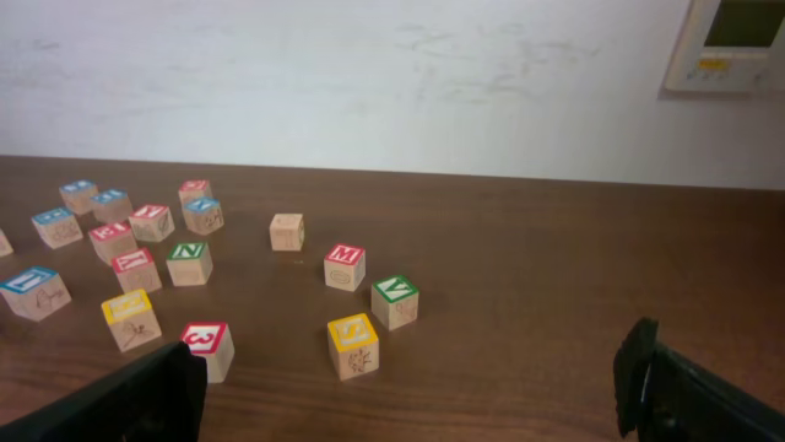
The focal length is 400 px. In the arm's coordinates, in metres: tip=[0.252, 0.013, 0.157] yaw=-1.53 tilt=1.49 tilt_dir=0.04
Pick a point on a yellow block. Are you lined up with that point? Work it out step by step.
Yellow block: at (352, 333)
Going straight down, the gripper lands: below the image
Error right in the image: about -0.026 m
Error up in the image: about 0.146 m
Image right, in the arm's axes = (cos(yaw), sin(yaw)) = (cos(-1.53), sin(-1.53)) = (0.041, -0.999)
Image up, in the arm's axes = (-sin(yaw), cos(yaw)) = (0.999, 0.041)
Move = error right * image right + error up * image up = -0.026 * (0.041, -0.999) + 0.146 * (0.999, 0.041) = (0.145, 0.032) m
Goal = tip + move = (0.252, 0.013) + (0.145, 0.032) = (0.397, 0.045) m
Distance to move = sqrt(0.145^2 + 0.032^2) = 0.148 m
Lined up (within 0.02 m)? 0.148 >= 0.02, so no
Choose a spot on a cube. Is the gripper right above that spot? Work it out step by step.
Cube: at (129, 314)
Going straight down, the gripper lands: below the image
Error right in the image: about -0.199 m
Error up in the image: about 0.160 m
Image right, in the arm's axes = (cos(yaw), sin(yaw)) = (cos(-1.53), sin(-1.53)) = (0.041, -0.999)
Image up, in the arm's axes = (-sin(yaw), cos(yaw)) = (0.999, 0.041)
Move = error right * image right + error up * image up = -0.199 * (0.041, -0.999) + 0.160 * (0.999, 0.041) = (0.152, 0.205) m
Goal = tip + move = (0.252, 0.013) + (0.152, 0.205) = (0.404, 0.218) m
Distance to move = sqrt(0.152^2 + 0.205^2) = 0.255 m
Lined up (within 0.02 m)? 0.255 >= 0.02, so no
